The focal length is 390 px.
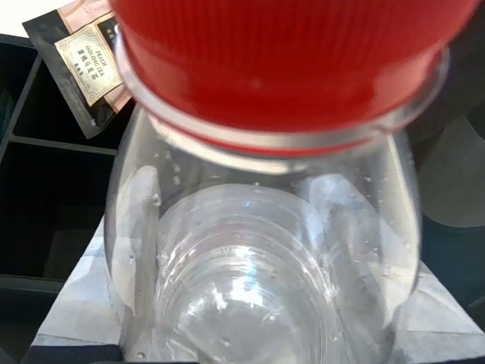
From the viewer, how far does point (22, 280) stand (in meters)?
0.17

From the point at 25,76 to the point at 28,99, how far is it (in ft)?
0.15

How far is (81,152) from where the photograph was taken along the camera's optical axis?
220 mm

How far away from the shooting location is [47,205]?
0.25 metres

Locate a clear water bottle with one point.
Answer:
(283, 65)

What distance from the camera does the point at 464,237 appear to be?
6.64 inches

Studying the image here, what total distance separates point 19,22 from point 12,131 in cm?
30.1

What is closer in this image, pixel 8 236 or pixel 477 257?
pixel 477 257

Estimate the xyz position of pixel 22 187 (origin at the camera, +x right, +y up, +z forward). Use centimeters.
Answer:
(-12.9, -0.3, 21.8)

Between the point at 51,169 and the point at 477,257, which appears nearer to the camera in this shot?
the point at 477,257

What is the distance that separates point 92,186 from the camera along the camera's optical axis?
24.5 centimetres

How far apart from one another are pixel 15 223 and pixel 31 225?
0.060 ft

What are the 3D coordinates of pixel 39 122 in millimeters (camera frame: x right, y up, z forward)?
(-130, 38, 240)

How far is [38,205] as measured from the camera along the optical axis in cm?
23.5

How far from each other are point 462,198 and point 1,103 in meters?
0.26

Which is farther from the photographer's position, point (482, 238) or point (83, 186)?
point (83, 186)

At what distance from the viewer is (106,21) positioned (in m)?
0.26

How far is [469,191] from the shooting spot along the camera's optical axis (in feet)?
0.48
